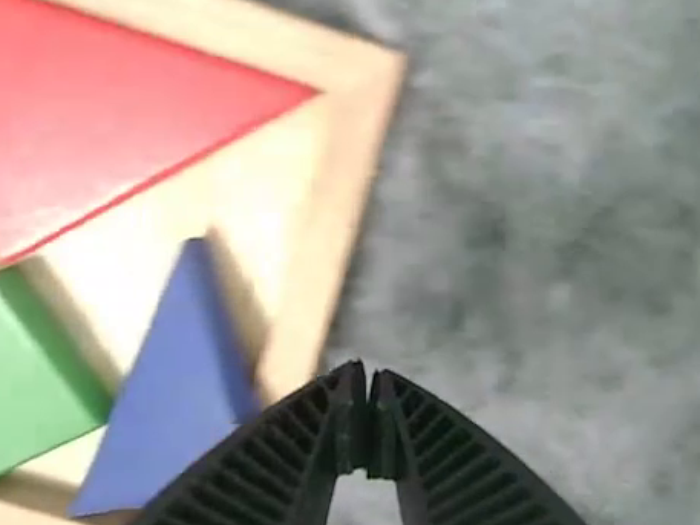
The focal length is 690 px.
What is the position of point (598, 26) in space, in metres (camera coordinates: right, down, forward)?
(0.046, -0.044, 0.127)

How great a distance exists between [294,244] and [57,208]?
0.144ft

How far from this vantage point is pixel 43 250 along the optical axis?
5.77 inches

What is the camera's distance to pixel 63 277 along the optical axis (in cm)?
14.8

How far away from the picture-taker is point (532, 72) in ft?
0.43

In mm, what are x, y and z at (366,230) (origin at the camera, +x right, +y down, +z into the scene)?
(3, -7, 141)

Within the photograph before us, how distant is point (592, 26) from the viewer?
127 millimetres

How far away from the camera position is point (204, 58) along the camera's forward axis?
0.13 m

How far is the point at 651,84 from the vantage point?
12.8 cm

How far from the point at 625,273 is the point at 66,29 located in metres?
0.12

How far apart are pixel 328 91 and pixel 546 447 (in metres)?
0.09

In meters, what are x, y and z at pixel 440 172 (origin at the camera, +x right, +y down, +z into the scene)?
(0.018, -0.018, 0.137)

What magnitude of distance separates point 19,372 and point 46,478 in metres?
0.03

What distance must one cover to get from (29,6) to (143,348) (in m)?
0.07

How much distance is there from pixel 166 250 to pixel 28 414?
0.140 ft

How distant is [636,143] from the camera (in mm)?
131

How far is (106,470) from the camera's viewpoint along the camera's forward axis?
0.490 feet

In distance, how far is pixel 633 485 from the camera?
150 millimetres
